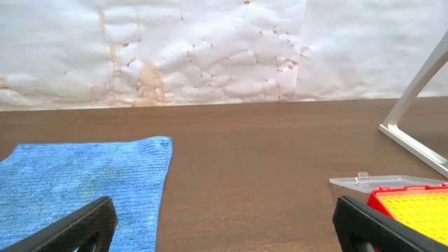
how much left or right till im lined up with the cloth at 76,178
9.6 inches left
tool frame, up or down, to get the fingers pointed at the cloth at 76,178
down
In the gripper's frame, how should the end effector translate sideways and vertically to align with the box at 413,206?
8.2 inches right and 4.6 inches down
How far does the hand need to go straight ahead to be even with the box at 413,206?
roughly 5.0 inches
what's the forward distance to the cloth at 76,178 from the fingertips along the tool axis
roughly 7.9 inches
